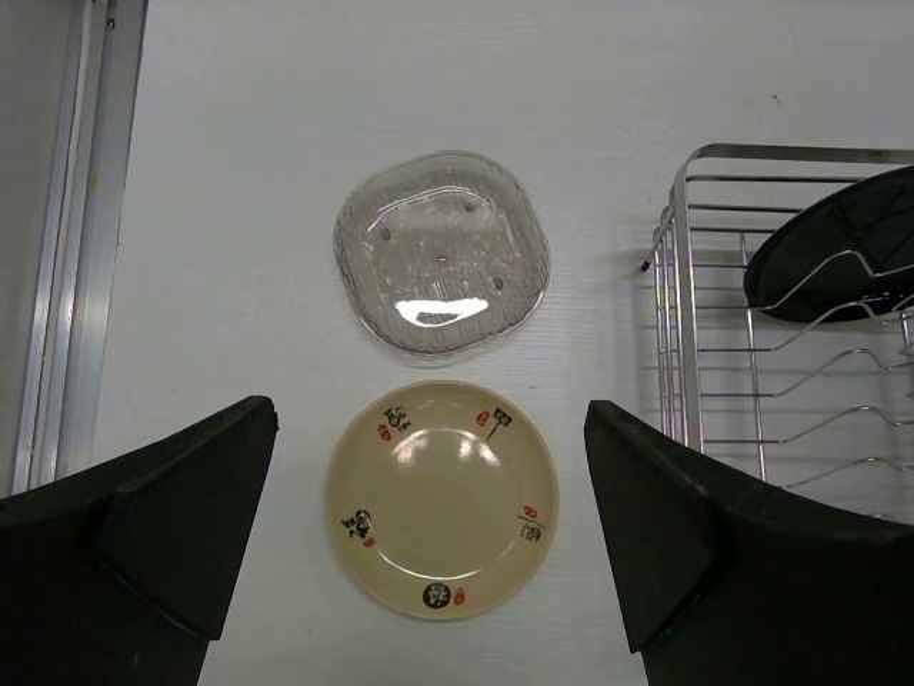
Question: how far apart the dish rack near (801, 406) and the black plate near (867, 217)
Reply in plain English.
Answer: Somewhere around 0.150 m.

Question: The cream plate near (443, 492): how wide? Reply in plain English.
Answer: 0.152 m

Question: Depth of the cream plate near (443, 492) from the viewer? Reply in plain English.
Answer: Its depth is about 0.374 m.

Question: How far is the dish rack from me, looking through this camera? Reply in plain English.
Answer: It's 0.395 m away.

Question: the depth at the black plate near (867, 217)? Reply in plain English.
Answer: Looks like 0.298 m.

